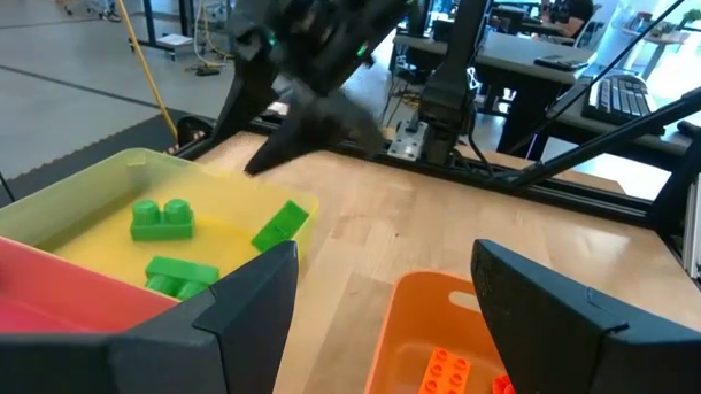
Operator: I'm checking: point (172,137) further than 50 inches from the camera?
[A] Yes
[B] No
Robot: A
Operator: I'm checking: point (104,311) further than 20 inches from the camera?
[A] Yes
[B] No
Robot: B
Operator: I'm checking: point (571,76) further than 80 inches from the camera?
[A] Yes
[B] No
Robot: B
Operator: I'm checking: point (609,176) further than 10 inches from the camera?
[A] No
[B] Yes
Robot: B
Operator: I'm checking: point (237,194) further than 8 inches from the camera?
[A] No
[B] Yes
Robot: B
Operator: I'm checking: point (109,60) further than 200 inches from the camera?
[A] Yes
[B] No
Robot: B
